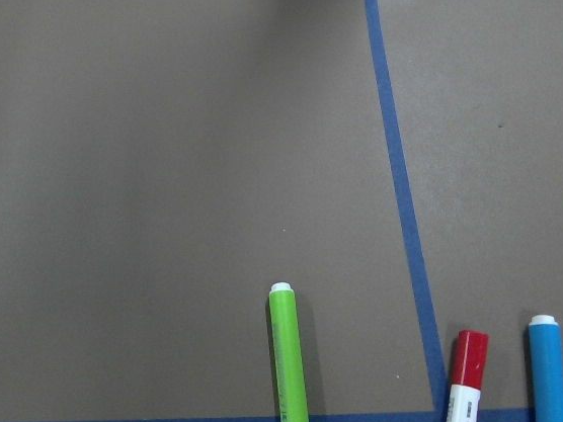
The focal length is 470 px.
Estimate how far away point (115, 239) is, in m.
0.323
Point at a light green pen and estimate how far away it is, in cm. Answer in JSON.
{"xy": [292, 399], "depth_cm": 26.2}
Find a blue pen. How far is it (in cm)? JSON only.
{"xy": [551, 409], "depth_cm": 24.7}
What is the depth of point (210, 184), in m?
0.332
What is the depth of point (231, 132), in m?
0.347
